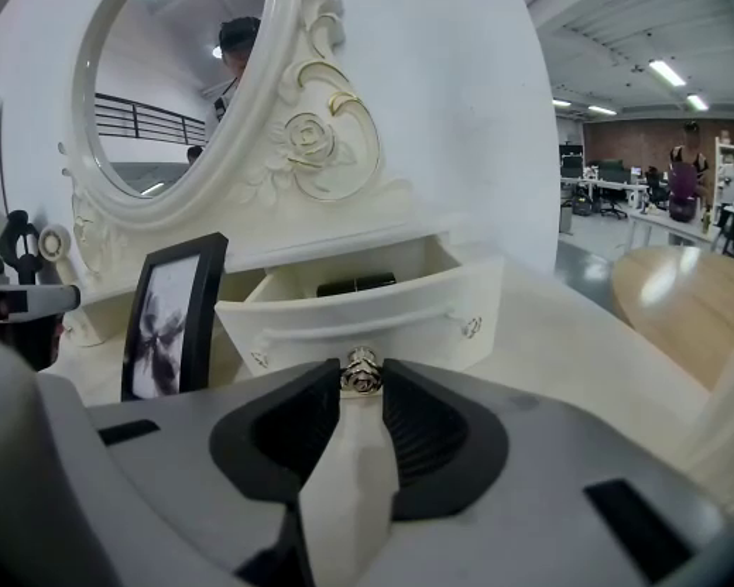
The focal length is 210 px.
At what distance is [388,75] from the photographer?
19.4cm

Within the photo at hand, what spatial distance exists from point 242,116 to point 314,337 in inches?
10.66

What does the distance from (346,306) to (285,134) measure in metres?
0.232

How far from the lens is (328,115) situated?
0.197 m

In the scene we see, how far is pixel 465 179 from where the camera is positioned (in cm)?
27.7

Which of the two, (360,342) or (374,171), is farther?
(374,171)

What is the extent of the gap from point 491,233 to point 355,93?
0.298 m

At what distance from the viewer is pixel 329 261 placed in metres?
0.179

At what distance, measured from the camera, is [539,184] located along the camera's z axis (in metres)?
0.293

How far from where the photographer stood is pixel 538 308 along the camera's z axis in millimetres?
178

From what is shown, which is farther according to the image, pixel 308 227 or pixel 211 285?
pixel 308 227

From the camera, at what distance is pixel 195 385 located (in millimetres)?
120

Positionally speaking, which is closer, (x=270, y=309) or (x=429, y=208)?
(x=270, y=309)

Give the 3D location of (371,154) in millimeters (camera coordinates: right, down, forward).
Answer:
(7, -165, 222)

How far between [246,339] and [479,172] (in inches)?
14.17

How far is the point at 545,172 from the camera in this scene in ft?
0.931

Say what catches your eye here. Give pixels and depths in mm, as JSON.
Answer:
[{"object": "drawer", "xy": [359, 316], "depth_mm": 120}]

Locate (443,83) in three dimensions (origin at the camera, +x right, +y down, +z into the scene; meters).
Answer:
(0.113, -0.289, 0.205)
